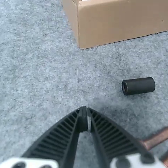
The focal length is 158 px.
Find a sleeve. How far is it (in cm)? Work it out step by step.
Location: (138, 85)
Endpoints: (122, 88), (155, 84)
Size in the image = sqrt((155 - 122)^2 + (88 - 84)^2) = 33 px
Physical size: about 3.7 cm
Depth = focal length * physical size / size in the image = 158 * 3.7 / 33 = 17.7 cm
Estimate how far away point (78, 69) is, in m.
0.200
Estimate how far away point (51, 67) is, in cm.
19.9
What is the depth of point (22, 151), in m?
0.155
